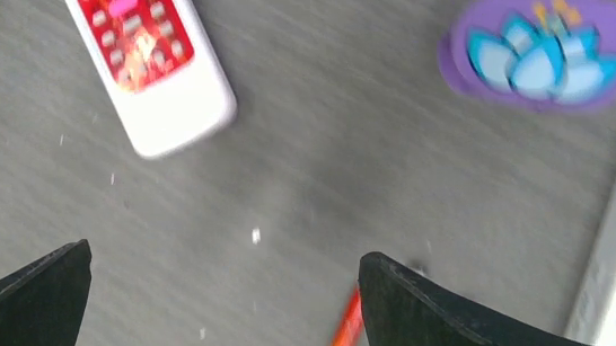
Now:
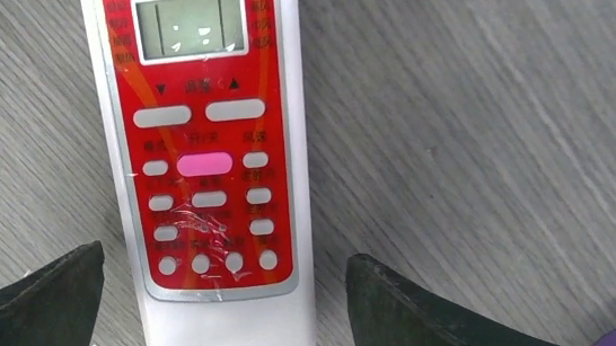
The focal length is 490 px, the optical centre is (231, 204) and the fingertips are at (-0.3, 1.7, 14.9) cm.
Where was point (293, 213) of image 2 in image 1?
[180, 12]
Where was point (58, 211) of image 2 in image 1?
[67, 88]
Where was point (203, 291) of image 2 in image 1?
[148, 85]
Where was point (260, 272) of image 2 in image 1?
[175, 58]
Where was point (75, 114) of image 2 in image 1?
[61, 25]
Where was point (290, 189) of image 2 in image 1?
out of view
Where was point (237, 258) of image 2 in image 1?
[160, 54]
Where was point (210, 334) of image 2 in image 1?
[161, 111]
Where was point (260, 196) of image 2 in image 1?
[158, 11]
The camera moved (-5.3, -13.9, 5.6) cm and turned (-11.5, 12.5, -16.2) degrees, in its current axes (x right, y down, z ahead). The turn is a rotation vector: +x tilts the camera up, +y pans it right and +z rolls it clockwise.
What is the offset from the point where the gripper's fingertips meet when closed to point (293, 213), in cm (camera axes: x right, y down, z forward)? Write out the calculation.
Same point in image 1: (180, 12)
Lens distortion: small
Without the rotation = (180, 12) rotated by (11.5, -12.5, 16.2) degrees = (137, -147)
Disparity in y = -147 - 213 = -360 px
Pixels from centre = -147 - 204 = -351 px
Depth = (focal length * move down - pixels from centre * move ahead) / disparity = (490 * (-13.9) - (-351) * 5.6) / (-360) = (-6811 - (-1965.6)) / (-360) = -4845.4 / (-360) = 13.5 cm
Right of the camera = (x - centre x) * depth / focal length = (293 - 231) * 13.5 / 490 = 1.7 cm
Down from the camera = (y - centre y) * depth / focal length = (213 - 204) * 13.5 / 490 = 0.2 cm
Offset = (right, down, depth) - fingertips = (1.7, 0.2, 13.5) - (-0.3, 1.7, 14.9) = (2.0, -1.5, -1.4) cm
Between the fingers? no
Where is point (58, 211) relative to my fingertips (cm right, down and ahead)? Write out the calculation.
Same point in image 1: (67, 88)
Lens distortion: small
Without the rotation = (67, 88) rotated by (11.5, -12.5, 16.2) degrees = (-19, -108)
Disparity in y = -108 - 211 = -319 px
Pixels from centre = -108 - 204 = -312 px
Depth = (focal length * move down - pixels from centre * move ahead) / disparity = (490 * (-13.9) - (-312) * 5.6) / (-319) = (-6811 - (-1747.2)) / (-319) = -5063.8 / (-319) = 15.9 cm
Right of the camera = (x - centre x) * depth / focal length = (58 - 231) * 15.9 / 490 = -5.6 cm
Down from the camera = (y - centre y) * depth / focal length = (211 - 204) * 15.9 / 490 = 0.2 cm
Offset = (right, down, depth) - fingertips = (-5.6, 0.2, 15.9) - (-0.3, 1.7, 14.9) = (-5.3, -1.5, 1.0) cm
Between the fingers? no
